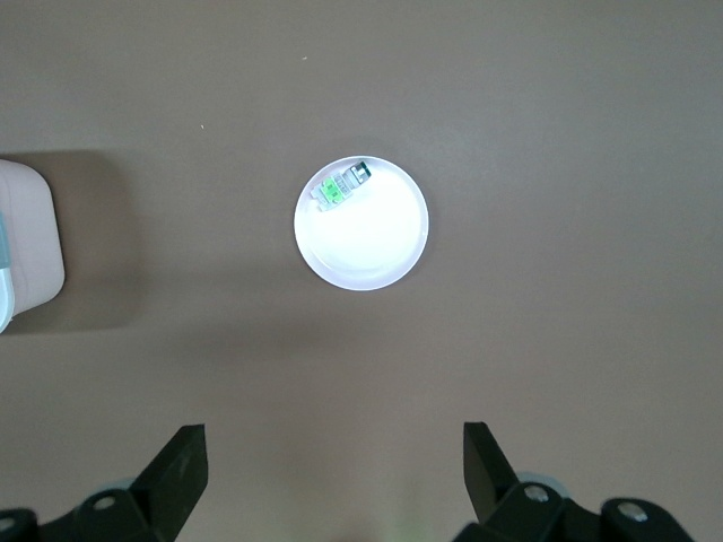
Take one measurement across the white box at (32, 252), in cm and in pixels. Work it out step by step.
Physical span: about 18.4 cm
Endpoints: (32, 169), (32, 307)
Apparent span = 307 - 169 = 138 px
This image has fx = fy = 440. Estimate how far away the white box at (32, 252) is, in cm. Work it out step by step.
Distance = focal length * physical span / apparent span = 440 * 18.4 / 138 = 58.7 cm
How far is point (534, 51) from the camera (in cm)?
58.0
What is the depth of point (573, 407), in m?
0.659
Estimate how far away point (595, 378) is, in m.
0.651
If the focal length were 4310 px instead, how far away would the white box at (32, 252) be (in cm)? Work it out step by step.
Distance = focal length * physical span / apparent span = 4310 * 18.4 / 138 = 574.7 cm
